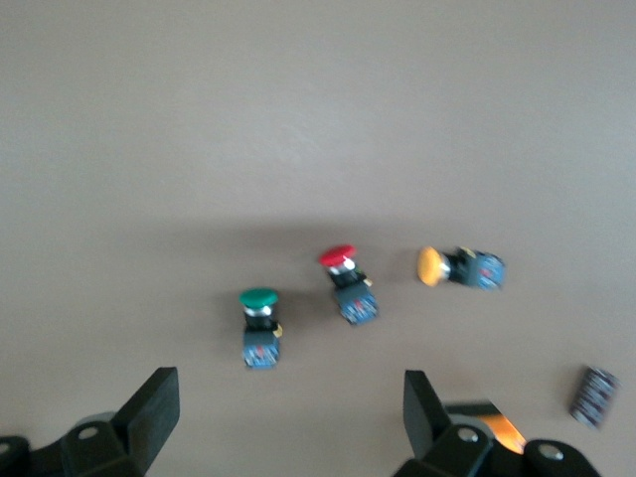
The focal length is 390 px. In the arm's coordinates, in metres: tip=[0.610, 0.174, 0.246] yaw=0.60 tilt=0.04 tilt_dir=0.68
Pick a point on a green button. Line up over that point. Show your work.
Green button: pixel (254, 298)
Spot straight below the gripper: (298, 270)
Gap right in the picture ≈ -0.044 m
Gap up in the picture ≈ -0.024 m
Picture right, in the arm's axes = (cos(yaw), sin(yaw)) = (cos(0.60), sin(0.60)) = (0.825, 0.565)
Picture up, in the arm's axes = (-sin(yaw), cos(yaw)) = (-0.565, 0.825)
Move = gap right × picture right + gap up × picture up = -0.044 × (0.825, 0.565) + (-0.024) × (-0.565, 0.825) = (-0.023, -0.045) m
New position = tip + move = (0.610, 0.174) + (-0.023, -0.045) = (0.587, 0.129) m
Distance to move = √((-0.023)² + (-0.045)²) = 0.051 m
Lined up already (within 0.02 m)? 0.051 ≥ 0.02, so no
